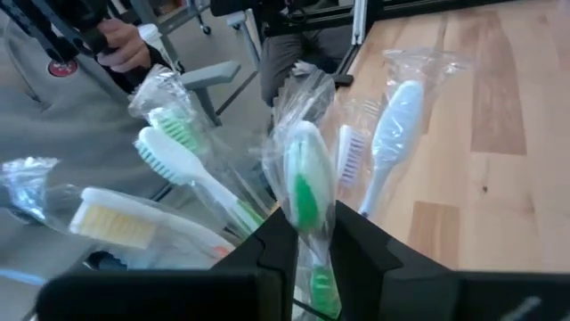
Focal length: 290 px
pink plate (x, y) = not in this picture
depth at the surface at 216,25 = 4.60 metres
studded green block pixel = studded green block not visible
pixel of the green-and-white wrapped toothbrush = 304,182
closer: the surface at 542,277 or the surface at 196,64 = the surface at 542,277
